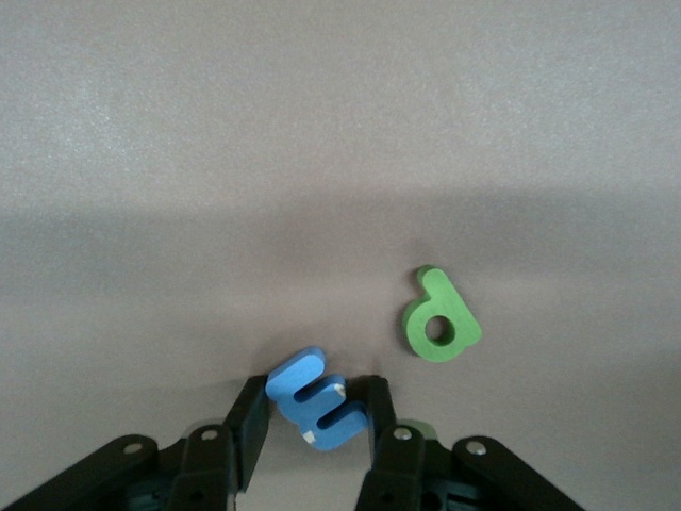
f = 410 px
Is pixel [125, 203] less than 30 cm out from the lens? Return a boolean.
True
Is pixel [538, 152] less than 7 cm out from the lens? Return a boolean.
False
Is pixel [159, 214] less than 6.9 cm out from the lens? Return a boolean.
False
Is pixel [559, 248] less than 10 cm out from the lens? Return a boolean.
False
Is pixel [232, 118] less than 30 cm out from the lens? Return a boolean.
True
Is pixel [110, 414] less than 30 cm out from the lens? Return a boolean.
True
